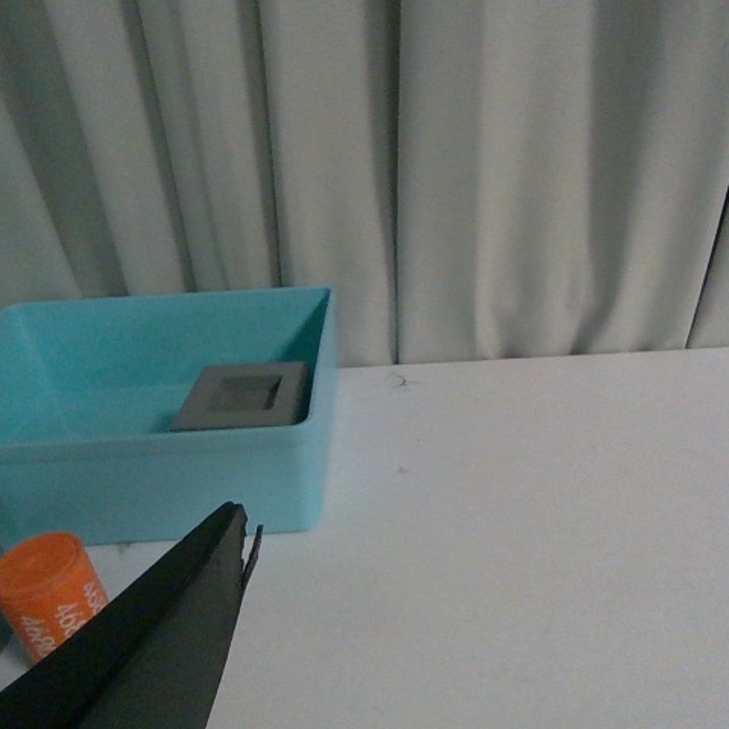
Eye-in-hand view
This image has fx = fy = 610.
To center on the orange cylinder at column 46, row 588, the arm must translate left.
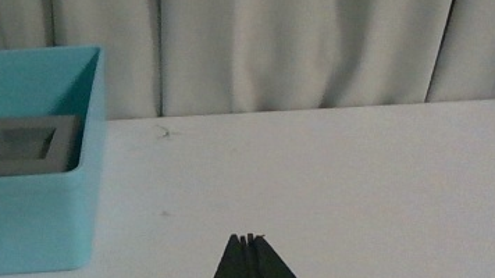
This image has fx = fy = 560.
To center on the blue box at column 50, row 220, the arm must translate left.
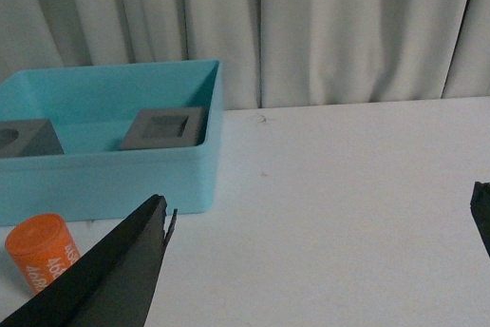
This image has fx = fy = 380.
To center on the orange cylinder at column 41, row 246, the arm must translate left.
